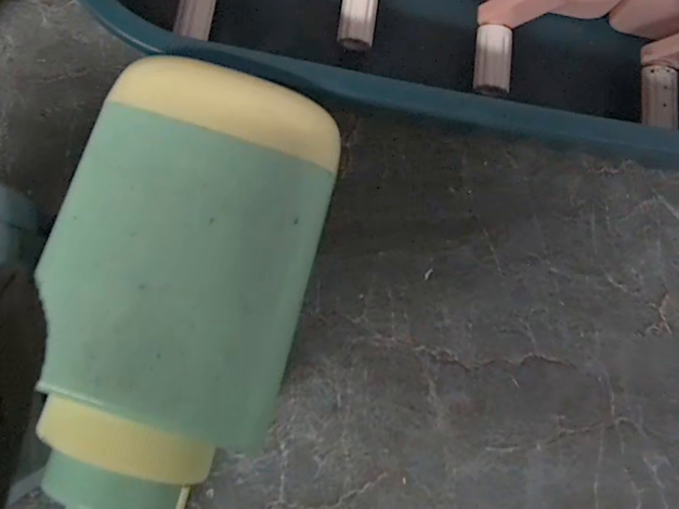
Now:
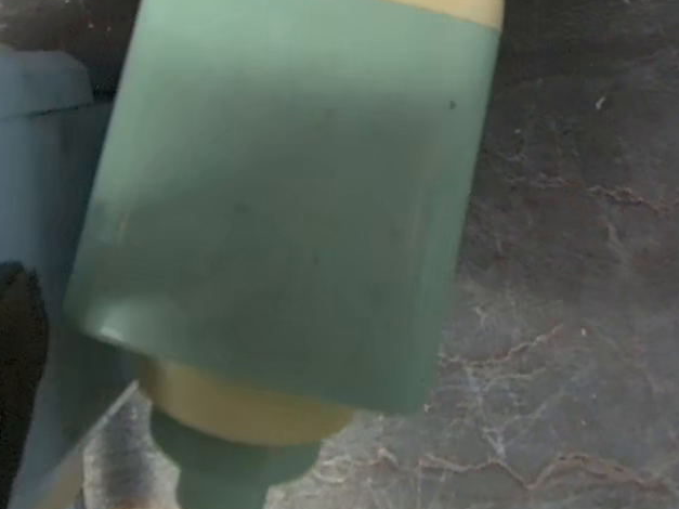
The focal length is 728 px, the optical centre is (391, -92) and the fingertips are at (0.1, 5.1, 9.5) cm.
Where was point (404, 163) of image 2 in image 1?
[257, 258]
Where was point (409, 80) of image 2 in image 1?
[269, 201]
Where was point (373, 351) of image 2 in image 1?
[222, 398]
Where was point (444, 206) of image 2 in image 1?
[284, 294]
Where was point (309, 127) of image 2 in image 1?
[196, 230]
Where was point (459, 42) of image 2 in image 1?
[307, 179]
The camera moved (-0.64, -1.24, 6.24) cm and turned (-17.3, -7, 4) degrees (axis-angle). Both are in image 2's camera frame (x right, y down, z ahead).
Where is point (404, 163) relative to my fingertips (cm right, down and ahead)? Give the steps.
In image 1: (257, 258)
Lens distortion: small, but non-square pixels can throw off triangulation
Estimated depth ≈ 10.0 cm
Right of the camera ≈ 0.2 cm
Down from the camera ≈ 3.3 cm
Offset = (right, down, depth) - fingertips = (0.2, 3.3, 10.0) - (0.1, 5.1, 9.5) = (0.1, -1.8, 0.5) cm
Between the fingers? maybe
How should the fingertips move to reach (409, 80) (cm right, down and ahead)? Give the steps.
In image 1: (269, 201)
Lens distortion: small, but non-square pixels can throw off triangulation
Estimated depth ≈ 10.1 cm
Right of the camera ≈ 0.3 cm
Down from the camera ≈ 2.2 cm
Offset = (right, down, depth) - fingertips = (0.3, 2.2, 10.1) - (0.1, 5.1, 9.5) = (0.2, -2.9, 0.6) cm
Between the fingers? no
